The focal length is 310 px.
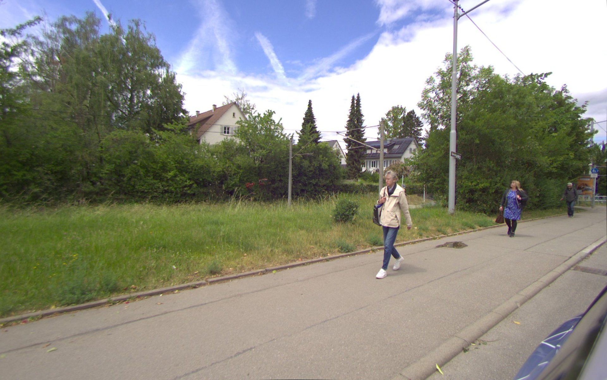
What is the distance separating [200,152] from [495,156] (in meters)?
22.8

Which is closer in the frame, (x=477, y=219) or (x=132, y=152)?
(x=477, y=219)

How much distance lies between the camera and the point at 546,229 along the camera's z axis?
1087cm

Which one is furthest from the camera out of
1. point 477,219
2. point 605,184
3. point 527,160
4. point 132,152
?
point 605,184

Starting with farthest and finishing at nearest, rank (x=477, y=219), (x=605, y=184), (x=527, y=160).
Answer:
(x=605, y=184) → (x=527, y=160) → (x=477, y=219)

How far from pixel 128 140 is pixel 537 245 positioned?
28022 mm

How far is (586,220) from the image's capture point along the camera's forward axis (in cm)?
1447

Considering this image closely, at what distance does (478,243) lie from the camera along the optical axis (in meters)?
8.01

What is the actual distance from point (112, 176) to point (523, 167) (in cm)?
2957

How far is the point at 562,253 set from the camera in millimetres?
6990

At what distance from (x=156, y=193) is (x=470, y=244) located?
82.8ft

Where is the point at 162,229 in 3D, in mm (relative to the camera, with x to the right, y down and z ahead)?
(-2940, 885, 6754)

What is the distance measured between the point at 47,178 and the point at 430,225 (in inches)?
1036

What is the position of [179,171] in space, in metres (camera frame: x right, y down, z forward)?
(-10.78, -1.26, 28.10)

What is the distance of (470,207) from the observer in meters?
14.5

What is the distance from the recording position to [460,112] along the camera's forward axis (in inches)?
559

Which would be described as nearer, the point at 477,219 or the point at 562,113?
the point at 477,219

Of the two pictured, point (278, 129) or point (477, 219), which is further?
point (278, 129)

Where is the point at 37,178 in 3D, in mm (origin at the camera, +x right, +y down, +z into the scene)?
(-19035, -534, 22802)

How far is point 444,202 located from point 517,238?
7.94 m

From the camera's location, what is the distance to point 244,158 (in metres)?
30.0

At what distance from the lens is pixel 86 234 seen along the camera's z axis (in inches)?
227

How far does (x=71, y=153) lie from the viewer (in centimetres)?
2465
